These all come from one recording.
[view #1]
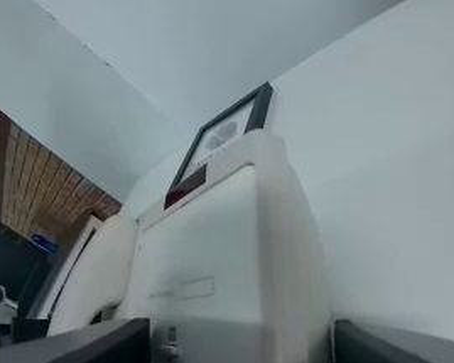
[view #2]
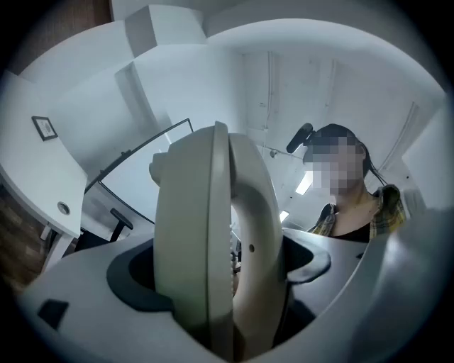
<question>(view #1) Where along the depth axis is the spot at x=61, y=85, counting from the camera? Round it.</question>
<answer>It's 19 inches away.</answer>
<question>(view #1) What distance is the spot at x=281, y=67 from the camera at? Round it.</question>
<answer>It's about 15 inches away.</answer>
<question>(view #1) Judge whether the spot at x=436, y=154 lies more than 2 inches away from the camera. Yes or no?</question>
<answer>yes</answer>
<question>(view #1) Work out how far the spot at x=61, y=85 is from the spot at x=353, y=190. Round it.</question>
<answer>Just about 23 inches.</answer>
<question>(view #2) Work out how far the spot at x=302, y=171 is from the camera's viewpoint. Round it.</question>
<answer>The depth is 75 inches.</answer>
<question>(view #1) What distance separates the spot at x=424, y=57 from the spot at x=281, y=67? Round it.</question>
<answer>approx 9 inches</answer>
